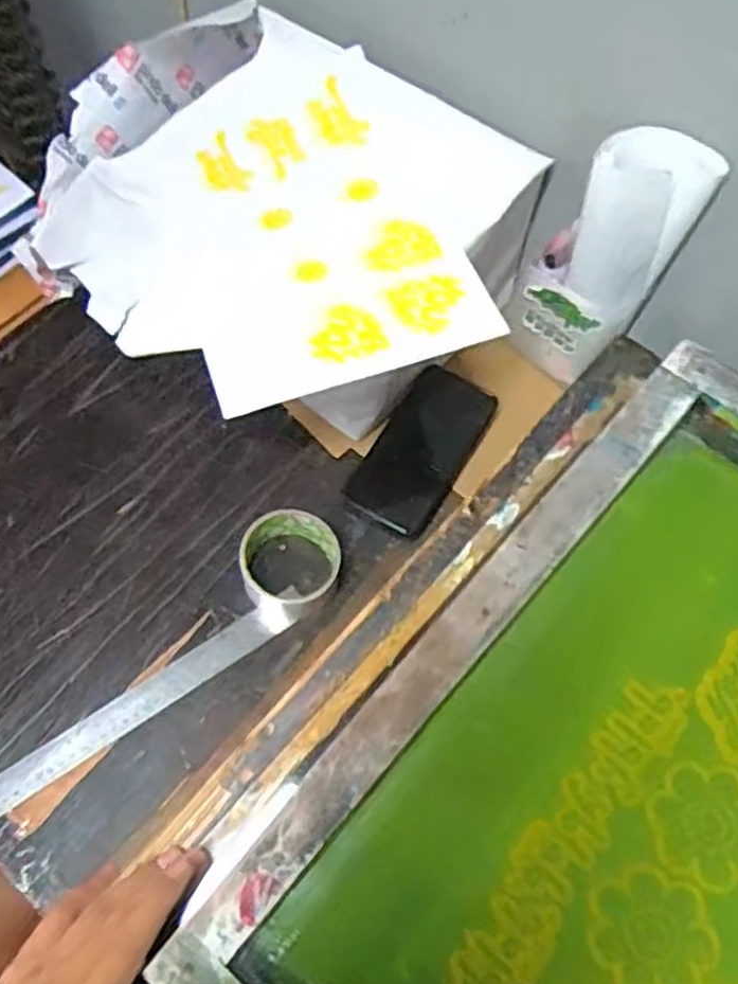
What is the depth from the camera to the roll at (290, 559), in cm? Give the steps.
Edges: (290, 508), (290, 623)
Actual span parallel to the image plane ≈ 9.7 cm
Span in pixels = 623 - 508 = 115 px
Focal length ≈ 770 px
Depth = focal length × actual span / span in pixels = 770 × 9.7 / 115 = 64.9 cm
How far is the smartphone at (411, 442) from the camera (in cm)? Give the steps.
Edges: (468, 381), (373, 522)
Actual span parallel to the image plane ≈ 15.6 cm
Span in pixels = √((468 - 373)² + (522 - 381)²) = 170 px
Depth = focal length × actual span / span in pixels = 770 × 15.6 / 170 = 70.7 cm
